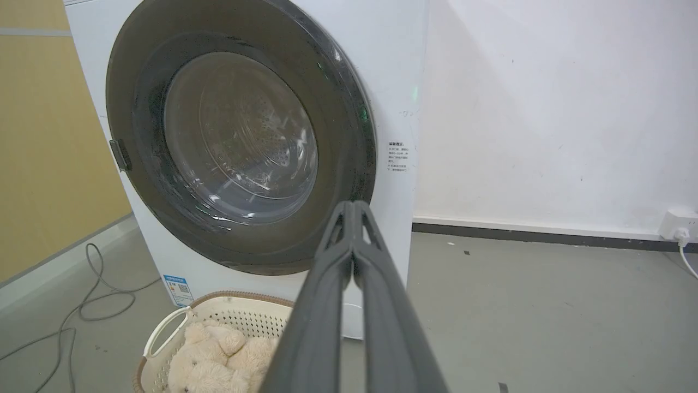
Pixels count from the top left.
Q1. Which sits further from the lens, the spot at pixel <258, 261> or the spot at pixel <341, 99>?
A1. spot at pixel <258, 261>

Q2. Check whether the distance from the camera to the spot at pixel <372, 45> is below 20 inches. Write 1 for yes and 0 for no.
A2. 1

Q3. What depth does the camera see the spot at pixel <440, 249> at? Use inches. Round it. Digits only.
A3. 38

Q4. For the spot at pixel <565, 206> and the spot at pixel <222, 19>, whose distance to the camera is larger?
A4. spot at pixel <565, 206>

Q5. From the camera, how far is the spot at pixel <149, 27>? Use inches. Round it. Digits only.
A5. 15

